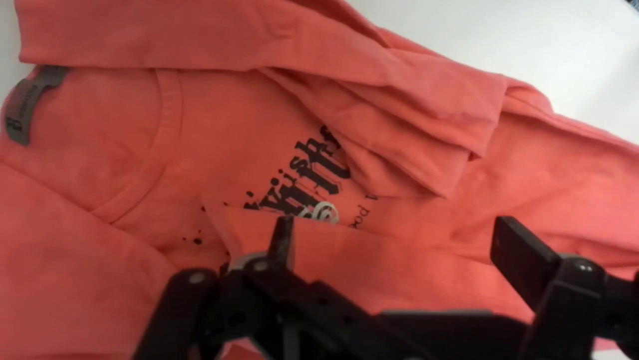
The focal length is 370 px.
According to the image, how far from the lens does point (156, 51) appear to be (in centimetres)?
20.1

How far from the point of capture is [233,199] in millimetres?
234

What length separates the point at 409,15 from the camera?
23.4cm

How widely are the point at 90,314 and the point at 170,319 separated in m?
0.17

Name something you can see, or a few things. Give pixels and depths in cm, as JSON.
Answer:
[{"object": "sweatshirt", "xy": [214, 100], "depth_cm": 22.8}]

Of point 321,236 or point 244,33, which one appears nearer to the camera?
point 244,33

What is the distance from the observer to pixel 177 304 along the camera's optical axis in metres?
0.10

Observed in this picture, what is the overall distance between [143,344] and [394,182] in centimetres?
16.9

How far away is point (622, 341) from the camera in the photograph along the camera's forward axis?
114mm

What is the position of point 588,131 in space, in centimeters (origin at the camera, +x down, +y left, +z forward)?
(-3.1, -16.7, 22.8)

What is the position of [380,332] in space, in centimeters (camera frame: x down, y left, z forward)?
(3.3, -1.3, 7.9)

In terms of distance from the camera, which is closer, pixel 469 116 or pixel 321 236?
pixel 469 116

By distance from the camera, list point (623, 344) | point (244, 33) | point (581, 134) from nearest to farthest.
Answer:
point (623, 344) → point (244, 33) → point (581, 134)

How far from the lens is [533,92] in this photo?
22.8 cm

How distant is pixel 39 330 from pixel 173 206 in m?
0.10

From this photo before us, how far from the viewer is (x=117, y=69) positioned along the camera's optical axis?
224 mm

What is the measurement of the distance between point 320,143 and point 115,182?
131 mm

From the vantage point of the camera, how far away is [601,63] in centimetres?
24.0
